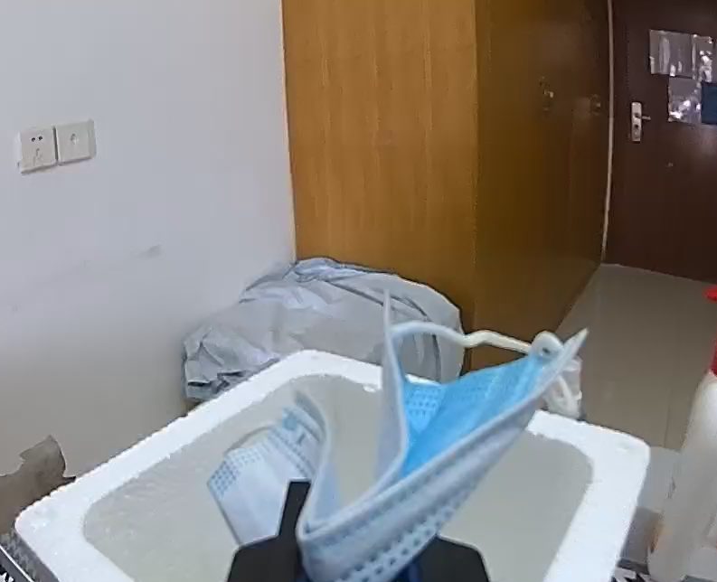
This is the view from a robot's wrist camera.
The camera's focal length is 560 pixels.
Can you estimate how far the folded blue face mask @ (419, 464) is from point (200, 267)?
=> Looks like 1.37m.
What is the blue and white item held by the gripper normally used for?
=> It is worn over the nose and mouth to help block germs and dust.
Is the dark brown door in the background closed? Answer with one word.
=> Yes
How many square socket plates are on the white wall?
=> There are two square socket plates on the wall.
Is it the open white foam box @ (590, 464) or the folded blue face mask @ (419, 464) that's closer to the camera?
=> It's the folded blue face mask.
